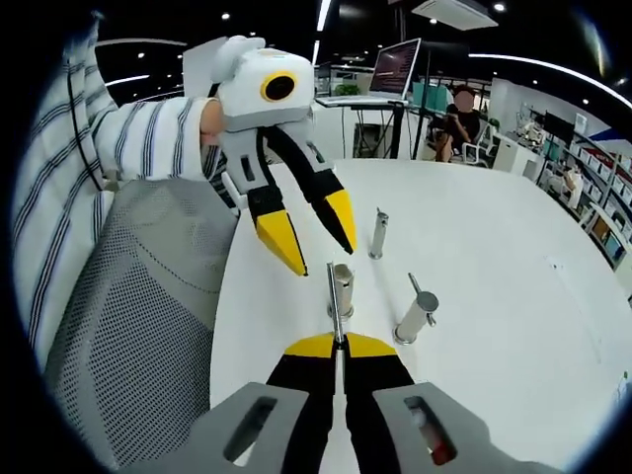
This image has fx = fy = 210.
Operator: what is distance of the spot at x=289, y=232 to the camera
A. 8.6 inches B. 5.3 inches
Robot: B. 5.3 inches
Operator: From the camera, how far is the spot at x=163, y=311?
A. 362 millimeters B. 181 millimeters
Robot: B. 181 millimeters
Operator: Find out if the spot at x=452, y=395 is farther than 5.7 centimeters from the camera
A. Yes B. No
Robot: A. Yes
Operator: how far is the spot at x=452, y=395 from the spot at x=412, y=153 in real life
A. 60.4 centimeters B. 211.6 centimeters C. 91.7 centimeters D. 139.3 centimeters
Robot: B. 211.6 centimeters
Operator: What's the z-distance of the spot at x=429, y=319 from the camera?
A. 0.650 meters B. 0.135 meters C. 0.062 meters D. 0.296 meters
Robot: B. 0.135 meters
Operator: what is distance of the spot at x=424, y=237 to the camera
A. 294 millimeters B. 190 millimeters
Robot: A. 294 millimeters
